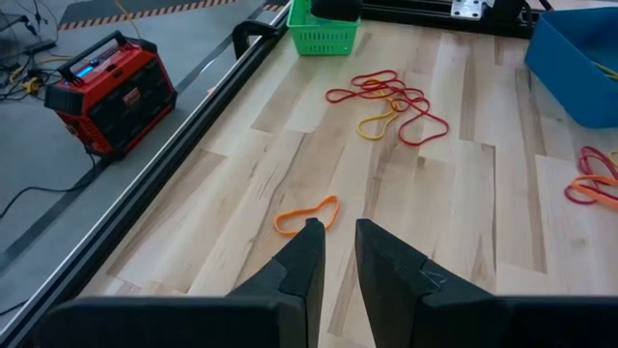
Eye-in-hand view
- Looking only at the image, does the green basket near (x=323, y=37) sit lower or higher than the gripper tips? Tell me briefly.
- In the image, the green basket near (x=323, y=37) appears higher than the gripper tips.
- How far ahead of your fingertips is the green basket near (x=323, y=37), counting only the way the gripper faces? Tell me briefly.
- 439 millimeters.
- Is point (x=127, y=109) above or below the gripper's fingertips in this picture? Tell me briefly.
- In the picture, point (x=127, y=109) is above the gripper's fingertips.
